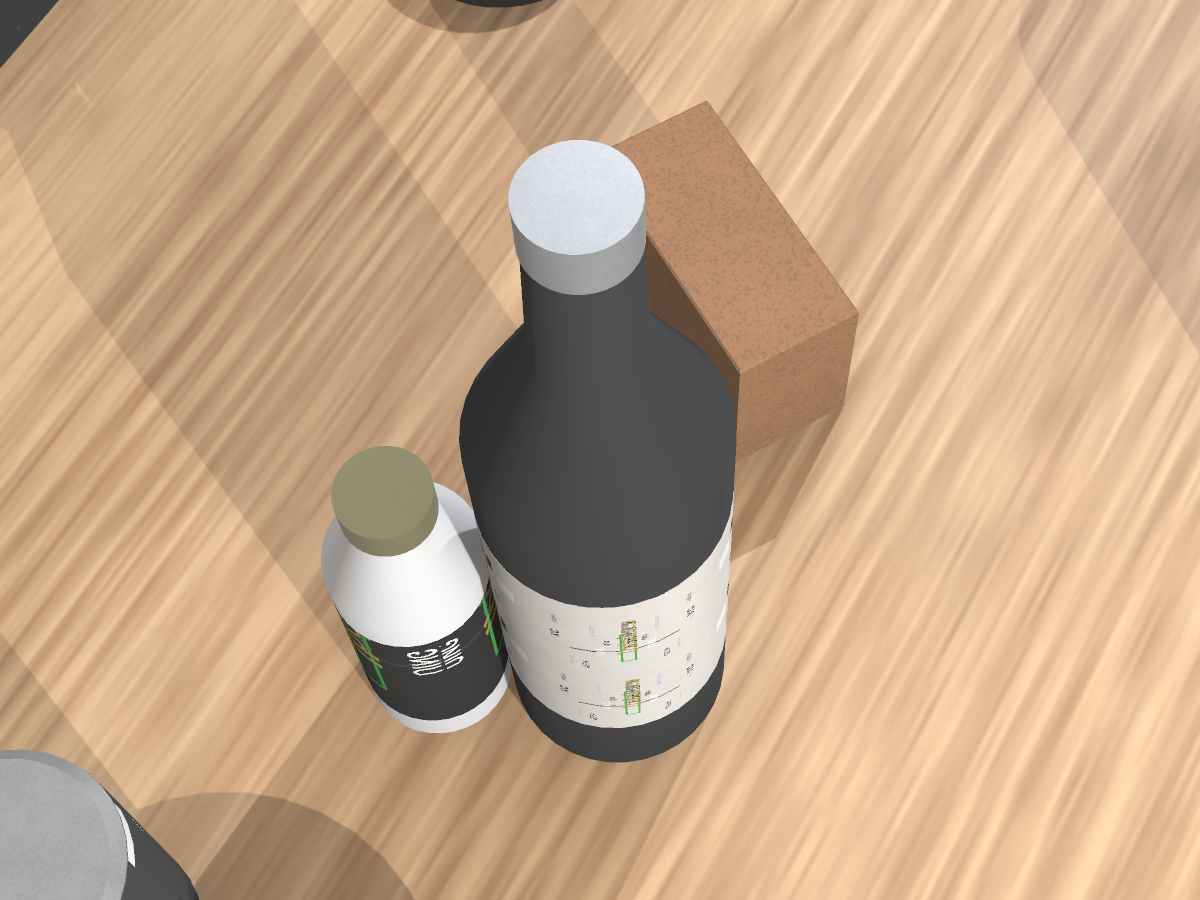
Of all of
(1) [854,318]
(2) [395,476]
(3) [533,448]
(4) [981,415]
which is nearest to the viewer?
(3) [533,448]

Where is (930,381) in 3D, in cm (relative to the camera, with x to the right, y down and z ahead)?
(12.7, -2.6, 73.6)

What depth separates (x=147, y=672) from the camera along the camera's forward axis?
0.697 metres

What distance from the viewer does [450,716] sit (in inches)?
26.26

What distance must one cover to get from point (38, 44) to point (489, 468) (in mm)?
421

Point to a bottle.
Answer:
(601, 474)

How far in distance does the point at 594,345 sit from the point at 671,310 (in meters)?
0.255

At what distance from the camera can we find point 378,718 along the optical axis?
0.685 m

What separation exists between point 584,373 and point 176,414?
323 millimetres

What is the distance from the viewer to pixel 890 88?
2.612ft

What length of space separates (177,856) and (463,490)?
168 mm

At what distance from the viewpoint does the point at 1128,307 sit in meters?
0.747

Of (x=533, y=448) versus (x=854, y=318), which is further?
(x=854, y=318)

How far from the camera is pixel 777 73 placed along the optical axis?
80.2 centimetres

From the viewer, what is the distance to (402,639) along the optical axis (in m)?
0.596

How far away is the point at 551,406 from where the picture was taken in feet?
1.565

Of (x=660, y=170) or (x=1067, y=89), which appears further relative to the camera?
(x=1067, y=89)

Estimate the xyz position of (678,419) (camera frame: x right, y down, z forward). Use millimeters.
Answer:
(20, -8, 491)
